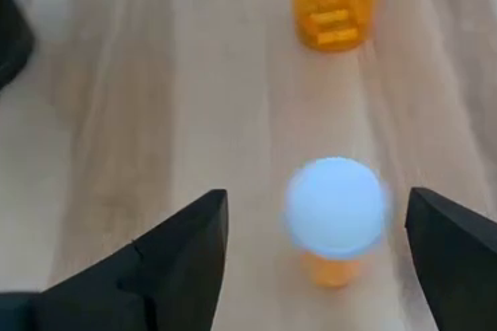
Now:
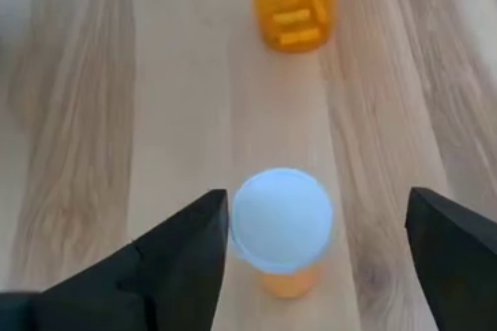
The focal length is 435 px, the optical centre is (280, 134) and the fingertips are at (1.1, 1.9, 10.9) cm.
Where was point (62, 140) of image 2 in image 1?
[104, 133]
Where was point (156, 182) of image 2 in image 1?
[198, 176]
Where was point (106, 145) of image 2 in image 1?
[147, 139]
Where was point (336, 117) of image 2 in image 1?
[375, 116]
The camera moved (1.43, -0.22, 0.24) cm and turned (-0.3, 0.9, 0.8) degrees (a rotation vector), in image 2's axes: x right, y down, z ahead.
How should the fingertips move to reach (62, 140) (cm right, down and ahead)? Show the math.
Match in image 1: (104, 133)
Lens distortion: small
With the camera's turn undone = (104, 133) rotated by (0.3, -0.9, -0.8) degrees = (96, 133)
Shift in x = 96 - 62 = 34 px
Pixels from centre = 96 - 280 = -184 px
Depth = (focal length * move right - pixels from centre * move ahead) / shift = (435 * 1.43 - (-184) * 0.24) / 34 = (622.05 - (-44.16)) / 34 = 666.21 / 34 = 19.6 cm
Right of the camera = (x - centre x) * depth / focal length = (62 - 280) * 19.6 / 435 = -9.8 cm
Down from the camera = (y - centre y) * depth / focal length = (140 - 134) * 19.6 / 435 = 0.3 cm
From the fingertips = (right, down, depth) - fingertips = (-9.8, 0.3, 19.6) - (1.1, 1.9, 10.9) = (-10.9, -1.6, 8.7) cm
Between the fingers? no
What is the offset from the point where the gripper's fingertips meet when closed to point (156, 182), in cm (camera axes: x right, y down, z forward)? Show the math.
Match in image 1: (198, 176)
Lens distortion: small
With the camera's turn undone = (198, 176) rotated by (0.3, -0.9, -0.8) degrees = (192, 175)
Shift in x = 192 - 156 = 36 px
Pixels from centre = 192 - 280 = -88 px
Depth = (focal length * move right - pixels from centre * move ahead) / shift = (435 * 1.43 - (-88) * 0.24) / 36 = (622.05 - (-21.12)) / 36 = 643.17 / 36 = 17.9 cm
Right of the camera = (x - centre x) * depth / focal length = (156 - 280) * 17.9 / 435 = -5.1 cm
Down from the camera = (y - centre y) * depth / focal length = (182 - 134) * 17.9 / 435 = 2.0 cm
From the fingertips = (right, down, depth) - fingertips = (-5.1, 2.0, 17.9) - (1.1, 1.9, 10.9) = (-6.2, 0.1, 7.0) cm
Between the fingers? no
